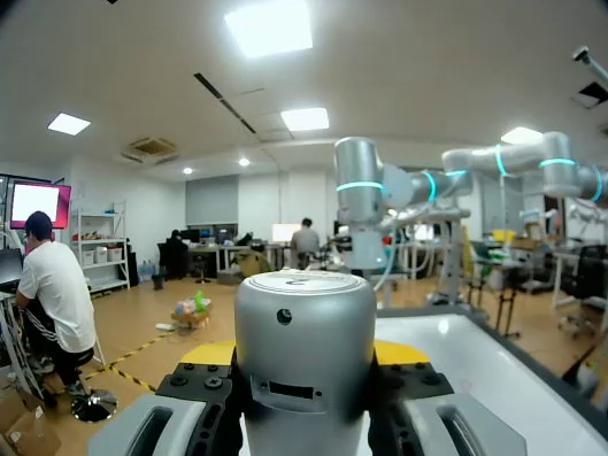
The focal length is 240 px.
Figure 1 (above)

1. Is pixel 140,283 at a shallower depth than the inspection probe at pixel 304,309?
nope
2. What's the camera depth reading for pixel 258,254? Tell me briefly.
383 cm from the camera.
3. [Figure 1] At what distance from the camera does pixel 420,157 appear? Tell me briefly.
It's roughly 447 cm from the lens.
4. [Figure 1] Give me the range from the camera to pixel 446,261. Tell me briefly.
203 cm or so.
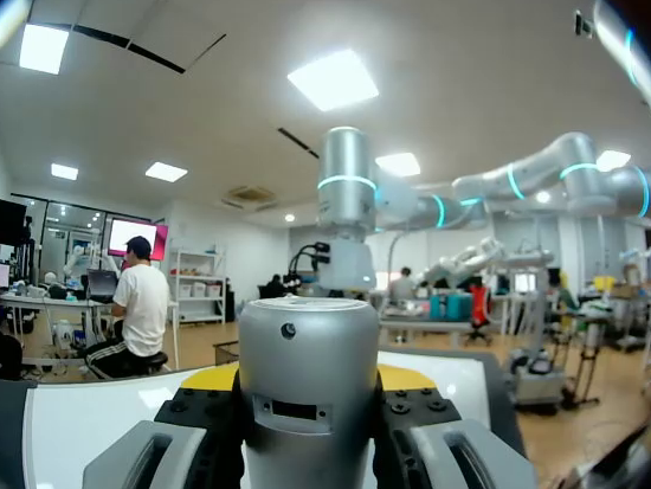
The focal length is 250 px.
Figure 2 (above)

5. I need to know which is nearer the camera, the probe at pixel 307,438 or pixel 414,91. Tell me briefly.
The probe at pixel 307,438 is the nearer one.
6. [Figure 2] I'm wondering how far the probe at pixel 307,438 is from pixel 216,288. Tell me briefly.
About 532 cm.
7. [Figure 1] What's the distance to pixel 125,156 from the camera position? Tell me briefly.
The camera is 360 cm from pixel 125,156.
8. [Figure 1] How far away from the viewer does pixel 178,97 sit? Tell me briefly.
Roughly 225 cm.
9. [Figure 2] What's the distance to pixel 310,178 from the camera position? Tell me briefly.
I'd say 388 cm.
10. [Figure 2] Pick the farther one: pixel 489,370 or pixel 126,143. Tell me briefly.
Pixel 126,143 is farther.
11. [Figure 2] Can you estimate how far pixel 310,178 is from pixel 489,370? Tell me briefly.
Best guess: 371 cm.
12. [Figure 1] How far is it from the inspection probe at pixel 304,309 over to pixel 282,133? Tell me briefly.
Roughly 400 cm in a straight line.
